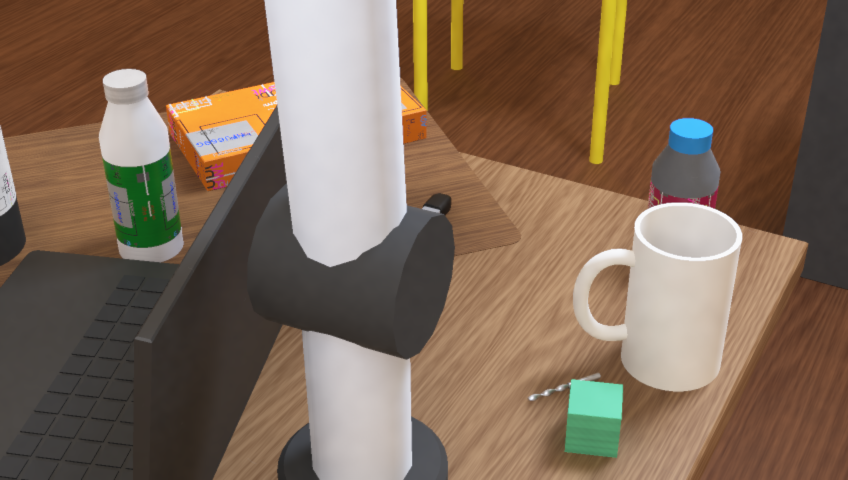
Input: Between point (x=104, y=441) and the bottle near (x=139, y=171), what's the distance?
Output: 0.218 m
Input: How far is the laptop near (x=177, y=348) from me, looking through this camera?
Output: 0.562 m
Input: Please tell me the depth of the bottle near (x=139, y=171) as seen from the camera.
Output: 0.864 m
